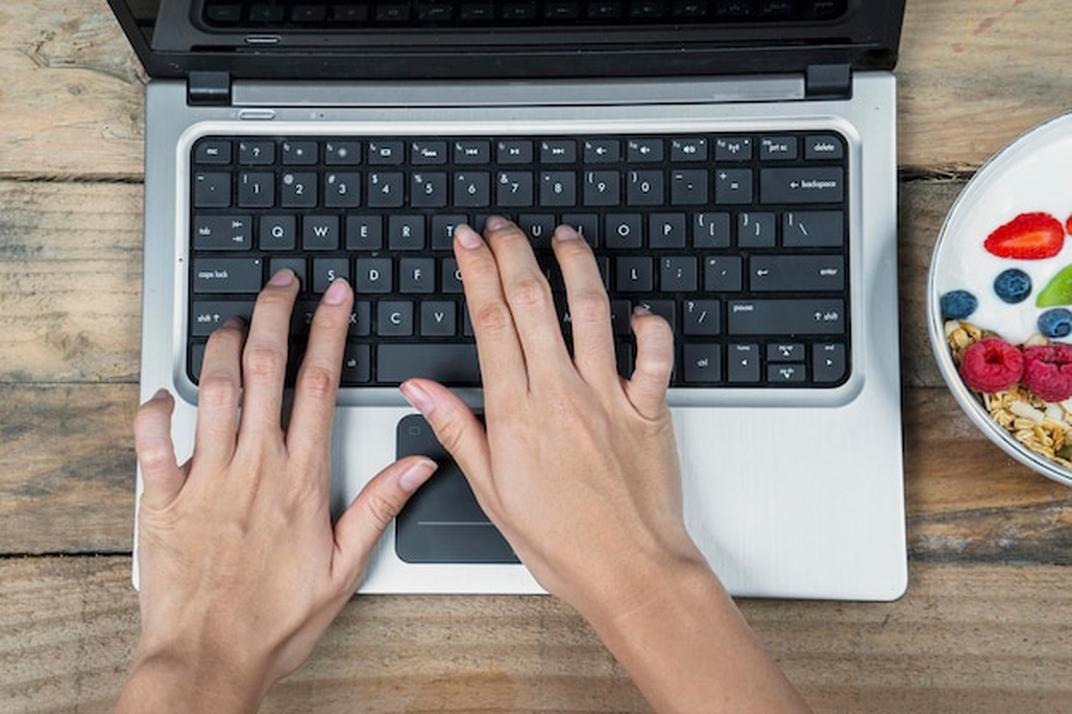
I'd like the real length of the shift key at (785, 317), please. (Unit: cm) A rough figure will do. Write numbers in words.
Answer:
Five centimetres.
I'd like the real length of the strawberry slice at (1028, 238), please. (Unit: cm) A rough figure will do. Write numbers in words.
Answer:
Three centimetres.
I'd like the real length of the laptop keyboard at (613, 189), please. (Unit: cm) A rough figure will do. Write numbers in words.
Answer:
Twenty-nine centimetres.
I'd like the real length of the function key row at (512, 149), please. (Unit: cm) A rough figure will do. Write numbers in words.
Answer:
Twenty-nine centimetres.
